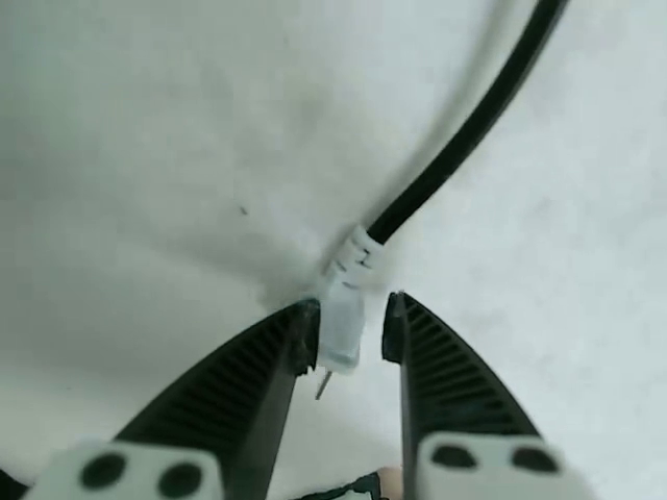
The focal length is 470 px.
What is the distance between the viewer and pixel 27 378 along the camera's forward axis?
14.4cm

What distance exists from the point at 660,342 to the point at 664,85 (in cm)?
8.1

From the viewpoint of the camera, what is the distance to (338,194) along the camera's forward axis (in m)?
0.097

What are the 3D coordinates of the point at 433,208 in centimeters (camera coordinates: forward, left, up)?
(10.3, -2.3, 0.8)

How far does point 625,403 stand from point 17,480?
236 millimetres

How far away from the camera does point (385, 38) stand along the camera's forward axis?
78 mm

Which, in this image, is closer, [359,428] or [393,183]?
[393,183]

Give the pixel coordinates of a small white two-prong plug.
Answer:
(341, 326)

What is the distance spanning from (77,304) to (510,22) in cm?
11.7

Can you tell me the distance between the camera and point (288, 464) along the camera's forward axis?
0.182 meters

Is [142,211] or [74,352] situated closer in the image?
[142,211]

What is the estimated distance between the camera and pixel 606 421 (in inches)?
6.33

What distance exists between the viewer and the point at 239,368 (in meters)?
0.101

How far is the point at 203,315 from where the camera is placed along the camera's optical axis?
0.406 feet

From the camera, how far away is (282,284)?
0.116m

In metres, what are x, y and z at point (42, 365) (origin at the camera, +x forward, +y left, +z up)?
(0.140, 0.084, -0.036)

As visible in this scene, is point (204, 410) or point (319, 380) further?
point (319, 380)

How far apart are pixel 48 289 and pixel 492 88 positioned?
112 mm
